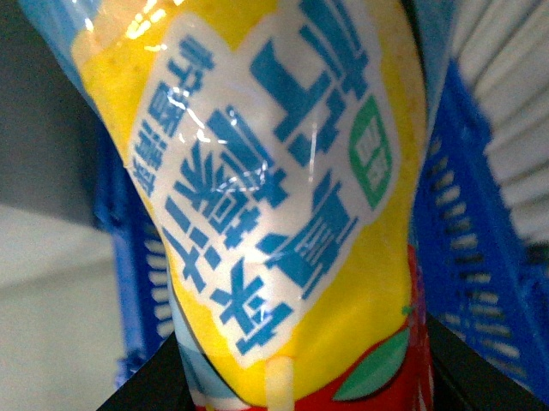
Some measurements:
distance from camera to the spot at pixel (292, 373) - 6.0 centimetres
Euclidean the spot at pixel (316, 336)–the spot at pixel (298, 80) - 4.3 centimetres
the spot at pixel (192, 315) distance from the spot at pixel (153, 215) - 2.1 centimetres
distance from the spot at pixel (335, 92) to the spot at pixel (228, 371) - 5.2 centimetres
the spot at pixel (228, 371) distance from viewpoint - 6.2 centimetres
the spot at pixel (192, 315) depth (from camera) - 6.6 centimetres
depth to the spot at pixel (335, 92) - 5.4 centimetres
